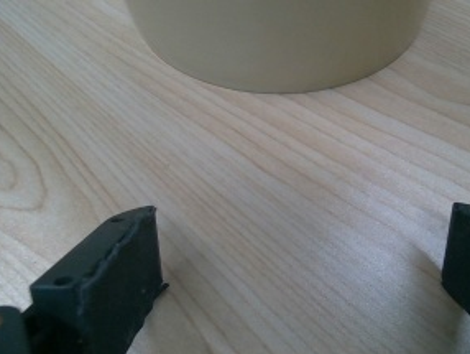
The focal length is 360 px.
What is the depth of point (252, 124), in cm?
12.9
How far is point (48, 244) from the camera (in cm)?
10.6
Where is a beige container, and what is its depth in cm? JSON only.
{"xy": [278, 41], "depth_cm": 11.7}
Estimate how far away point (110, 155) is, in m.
0.122
